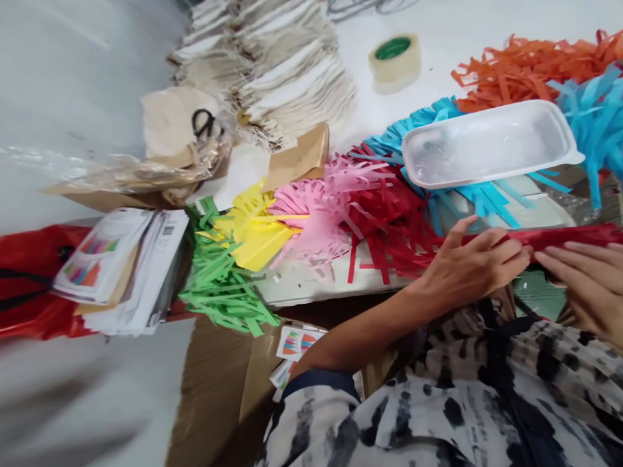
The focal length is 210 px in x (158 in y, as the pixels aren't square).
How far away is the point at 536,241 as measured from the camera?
21.5 centimetres

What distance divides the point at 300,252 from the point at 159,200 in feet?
1.665

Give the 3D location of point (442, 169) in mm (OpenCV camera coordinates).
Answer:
(190, -126, 279)

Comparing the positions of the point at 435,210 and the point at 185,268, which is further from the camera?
the point at 185,268

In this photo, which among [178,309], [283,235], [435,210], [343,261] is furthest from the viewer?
[178,309]

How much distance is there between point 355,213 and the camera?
0.333 m

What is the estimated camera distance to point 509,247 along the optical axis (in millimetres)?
193

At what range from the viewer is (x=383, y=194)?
32.8 centimetres

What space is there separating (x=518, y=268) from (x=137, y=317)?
717 mm

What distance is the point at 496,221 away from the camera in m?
0.252

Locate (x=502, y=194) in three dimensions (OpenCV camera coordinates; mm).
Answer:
(279, -79, 257)

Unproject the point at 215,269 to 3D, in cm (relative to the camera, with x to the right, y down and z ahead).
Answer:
(-17.7, 9.2, 48.5)

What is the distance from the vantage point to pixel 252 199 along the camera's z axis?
1.811 feet

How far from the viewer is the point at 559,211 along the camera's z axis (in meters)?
0.215

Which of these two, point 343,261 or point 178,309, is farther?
point 178,309

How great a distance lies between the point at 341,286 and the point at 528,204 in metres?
0.337

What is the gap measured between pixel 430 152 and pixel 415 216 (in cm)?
13.2

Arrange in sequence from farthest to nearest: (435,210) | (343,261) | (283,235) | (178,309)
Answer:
(178,309), (283,235), (343,261), (435,210)

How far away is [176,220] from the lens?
0.613m

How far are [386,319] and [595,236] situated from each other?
0.287 metres

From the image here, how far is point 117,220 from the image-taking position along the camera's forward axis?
64.9cm

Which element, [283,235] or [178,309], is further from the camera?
[178,309]

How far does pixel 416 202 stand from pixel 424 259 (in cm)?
12.2
